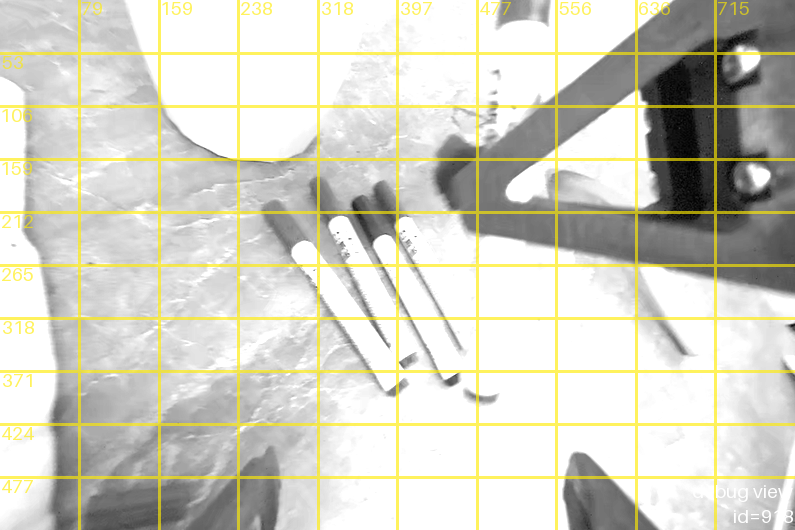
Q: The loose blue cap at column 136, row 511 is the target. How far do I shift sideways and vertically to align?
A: left by 10.7 centimeters and down by 6.0 centimeters
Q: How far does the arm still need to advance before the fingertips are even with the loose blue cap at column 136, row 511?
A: 3.3 centimeters
